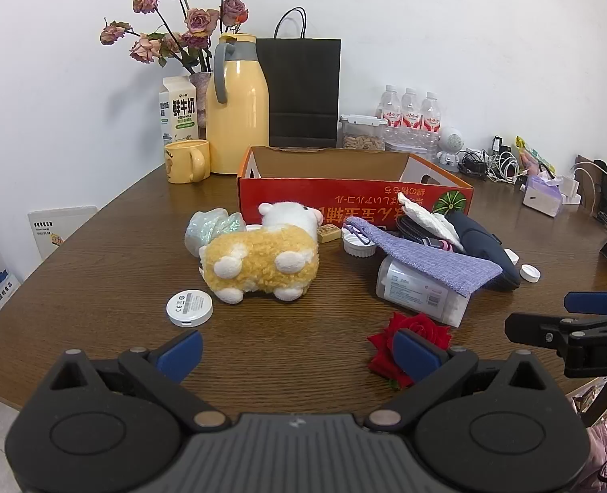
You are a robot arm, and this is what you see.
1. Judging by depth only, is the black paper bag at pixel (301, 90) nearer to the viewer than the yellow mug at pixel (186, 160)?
no
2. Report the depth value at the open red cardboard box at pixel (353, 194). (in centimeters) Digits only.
36.3
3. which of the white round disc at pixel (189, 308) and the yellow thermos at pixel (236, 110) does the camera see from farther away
yellow thermos
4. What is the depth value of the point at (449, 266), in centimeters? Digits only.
22.5
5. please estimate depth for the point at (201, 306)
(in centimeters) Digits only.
23.7
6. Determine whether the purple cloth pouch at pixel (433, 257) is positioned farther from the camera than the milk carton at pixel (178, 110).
no
